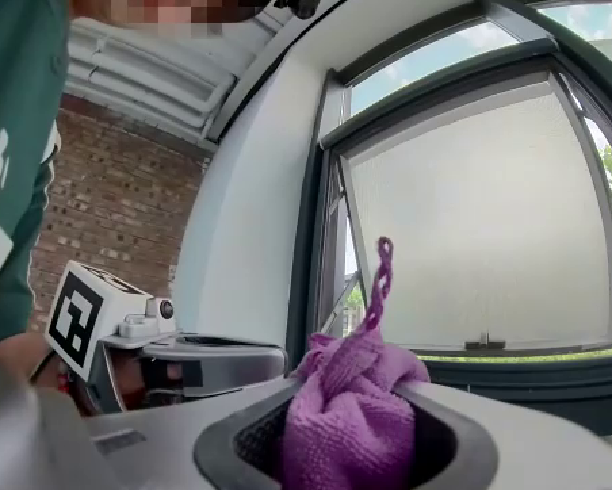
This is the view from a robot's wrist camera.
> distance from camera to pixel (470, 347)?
40.7 cm
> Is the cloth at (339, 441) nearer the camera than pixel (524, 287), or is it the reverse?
the cloth at (339, 441)
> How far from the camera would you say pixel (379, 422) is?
5.5 cm
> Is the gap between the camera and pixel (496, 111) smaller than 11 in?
no
